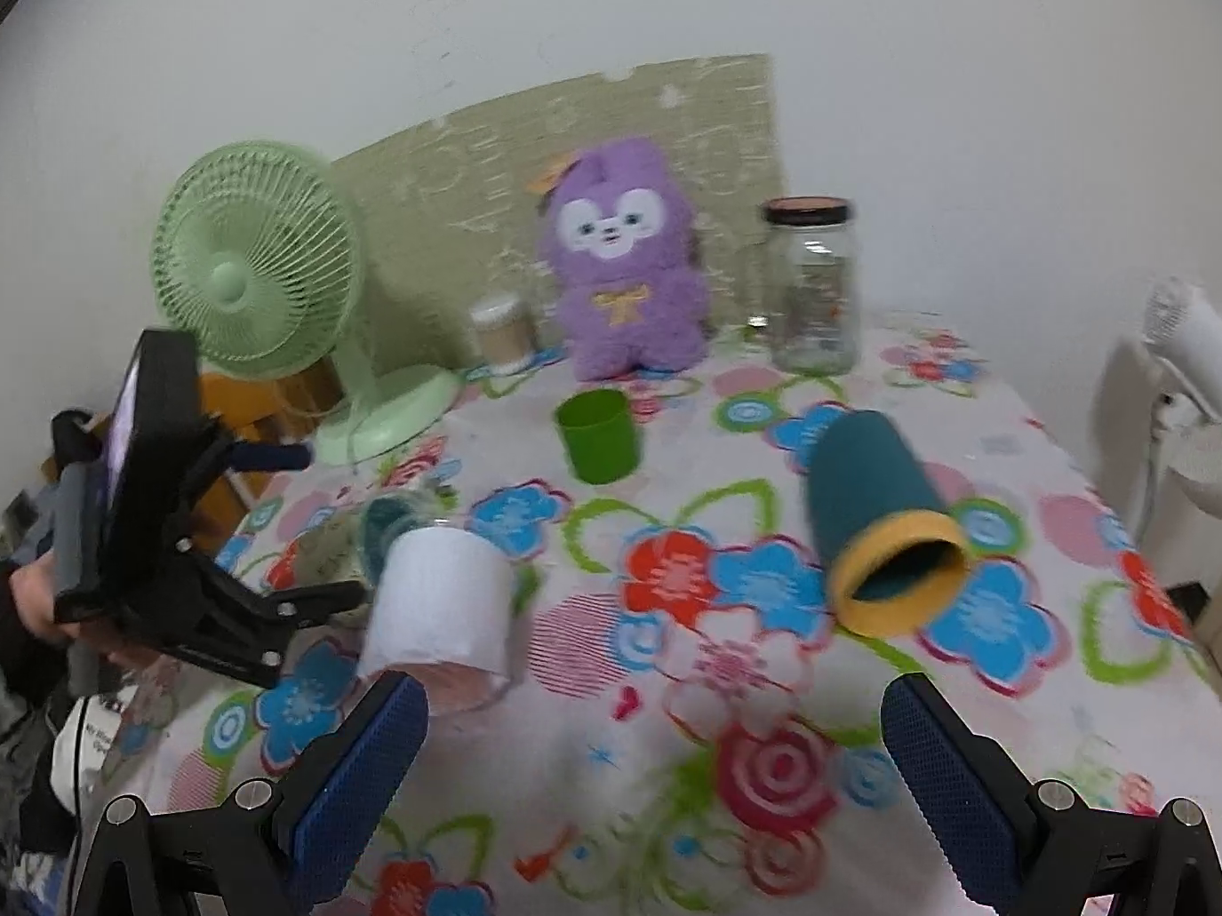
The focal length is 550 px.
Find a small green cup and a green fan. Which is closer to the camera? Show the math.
Small green cup: at (595, 424), depth ~ 37.1 cm
Green fan: at (255, 263), depth ~ 29.9 cm
Comparison: 29.9 < 37.1
Closer to the camera: green fan
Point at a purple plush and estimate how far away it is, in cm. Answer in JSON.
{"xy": [615, 239], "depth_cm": 41.7}
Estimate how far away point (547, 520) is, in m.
0.342
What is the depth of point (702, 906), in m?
0.159
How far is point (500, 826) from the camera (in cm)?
19.4
